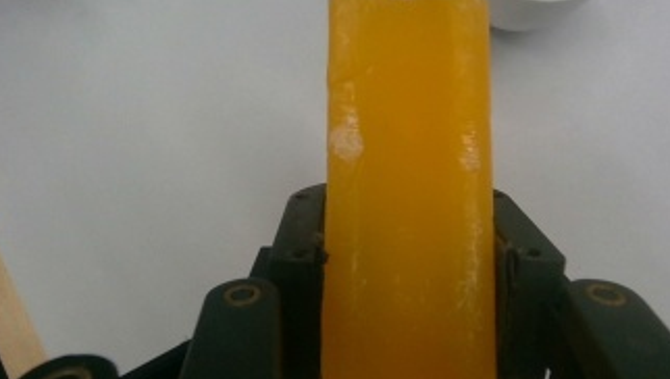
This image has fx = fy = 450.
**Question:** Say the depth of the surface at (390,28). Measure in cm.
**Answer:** 8.3 centimeters

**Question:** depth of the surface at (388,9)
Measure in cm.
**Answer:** 8.3 centimeters

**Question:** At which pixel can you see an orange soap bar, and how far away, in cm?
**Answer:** (406,259), 7.7 centimeters

